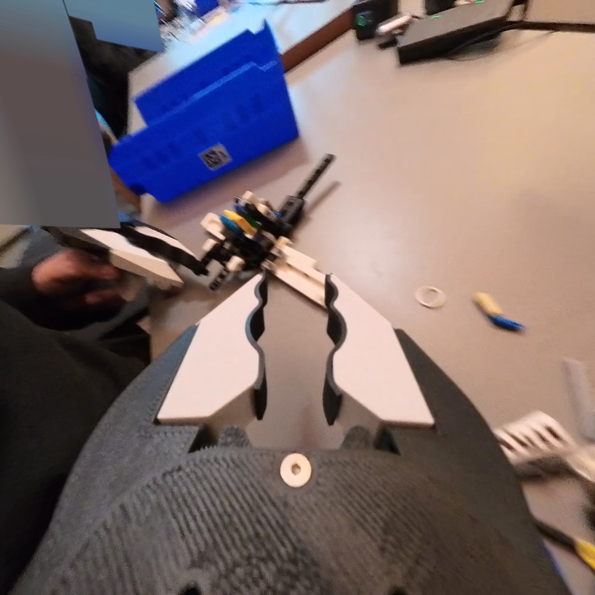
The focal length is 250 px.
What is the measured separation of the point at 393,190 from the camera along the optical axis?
0.26m

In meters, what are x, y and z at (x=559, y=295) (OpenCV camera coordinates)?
(0.167, -0.001, 0.159)

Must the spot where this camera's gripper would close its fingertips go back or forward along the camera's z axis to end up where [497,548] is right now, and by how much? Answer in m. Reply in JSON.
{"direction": "back", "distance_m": 0.112}

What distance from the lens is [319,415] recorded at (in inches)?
6.91

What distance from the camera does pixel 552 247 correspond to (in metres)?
0.17

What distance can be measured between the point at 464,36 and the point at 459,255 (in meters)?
0.34

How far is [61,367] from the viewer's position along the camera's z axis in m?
0.20

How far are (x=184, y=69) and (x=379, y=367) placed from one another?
1.989 feet

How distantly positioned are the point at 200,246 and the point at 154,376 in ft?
0.95

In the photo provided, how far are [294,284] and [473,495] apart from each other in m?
0.20

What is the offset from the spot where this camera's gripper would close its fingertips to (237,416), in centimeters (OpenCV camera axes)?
(-1.6, 4.7, -8.5)

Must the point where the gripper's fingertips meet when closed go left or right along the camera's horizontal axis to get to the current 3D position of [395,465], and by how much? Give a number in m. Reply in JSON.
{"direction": "right", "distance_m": 0.020}

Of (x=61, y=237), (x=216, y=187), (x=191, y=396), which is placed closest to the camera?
(x=191, y=396)

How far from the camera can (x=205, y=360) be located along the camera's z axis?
3.10 inches

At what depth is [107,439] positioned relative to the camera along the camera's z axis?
0.06m

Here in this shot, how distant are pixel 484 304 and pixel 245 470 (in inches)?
7.13

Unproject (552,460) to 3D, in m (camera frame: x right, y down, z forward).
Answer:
(0.123, 0.079, 0.121)

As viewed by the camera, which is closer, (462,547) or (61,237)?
(462,547)

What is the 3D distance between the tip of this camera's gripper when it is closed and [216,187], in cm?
32.0

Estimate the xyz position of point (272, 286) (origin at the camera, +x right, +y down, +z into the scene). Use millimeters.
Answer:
(-25, -11, 252)

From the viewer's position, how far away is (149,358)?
269 mm

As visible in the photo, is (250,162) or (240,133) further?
(250,162)

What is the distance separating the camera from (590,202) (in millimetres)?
181

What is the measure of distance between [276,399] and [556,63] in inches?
17.36

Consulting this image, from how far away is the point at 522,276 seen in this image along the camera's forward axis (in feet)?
0.57

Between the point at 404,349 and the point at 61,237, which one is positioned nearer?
the point at 404,349

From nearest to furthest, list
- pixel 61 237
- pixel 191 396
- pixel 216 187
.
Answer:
pixel 191 396, pixel 61 237, pixel 216 187
